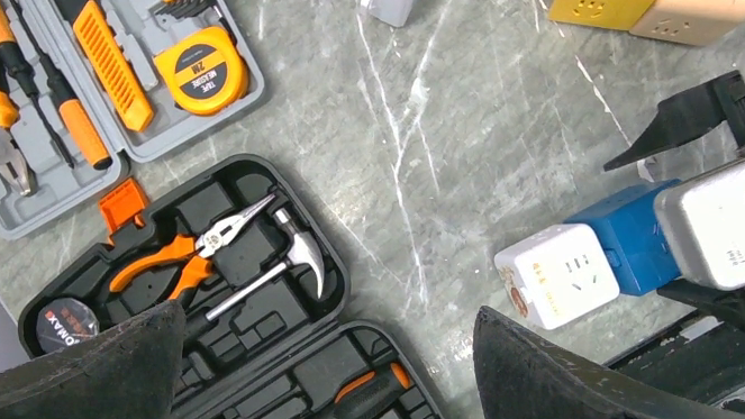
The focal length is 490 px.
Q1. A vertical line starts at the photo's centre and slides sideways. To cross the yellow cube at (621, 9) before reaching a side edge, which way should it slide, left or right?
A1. right

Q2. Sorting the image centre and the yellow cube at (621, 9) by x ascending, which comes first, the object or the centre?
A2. the centre

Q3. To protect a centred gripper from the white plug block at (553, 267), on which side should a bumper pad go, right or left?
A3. right

